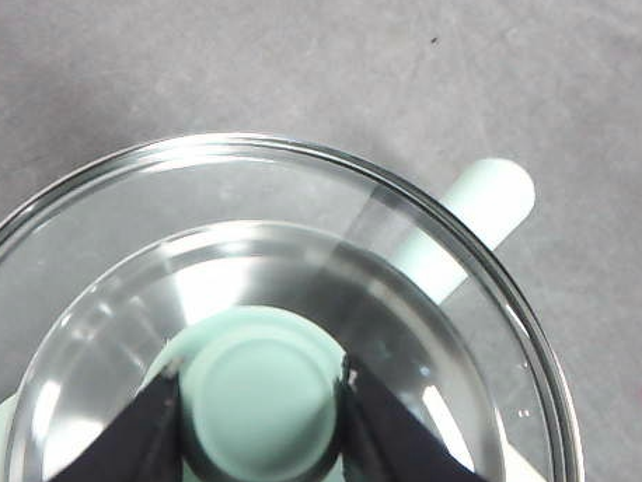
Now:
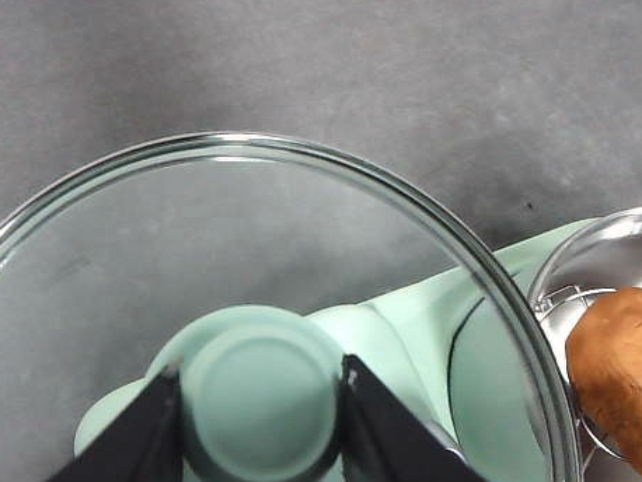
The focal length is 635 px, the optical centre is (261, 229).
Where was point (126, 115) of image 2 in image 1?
out of view
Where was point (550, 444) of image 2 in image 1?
moved
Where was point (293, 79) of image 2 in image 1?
out of view
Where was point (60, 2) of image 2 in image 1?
out of view
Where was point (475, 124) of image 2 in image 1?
hidden
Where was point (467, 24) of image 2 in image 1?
[80, 48]
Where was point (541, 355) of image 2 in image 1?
moved
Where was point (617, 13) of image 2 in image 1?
out of view
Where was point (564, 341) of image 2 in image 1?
hidden
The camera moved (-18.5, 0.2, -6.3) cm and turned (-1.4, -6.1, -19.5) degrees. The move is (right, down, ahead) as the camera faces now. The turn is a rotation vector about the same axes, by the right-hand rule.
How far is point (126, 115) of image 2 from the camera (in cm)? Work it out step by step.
In image 1: out of view, so can't triangulate
Estimated depth ~ 44.3 cm
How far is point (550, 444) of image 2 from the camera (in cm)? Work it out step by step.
In image 1: it moved, so can't triangulate
Estimated depth ~ 15.2 cm
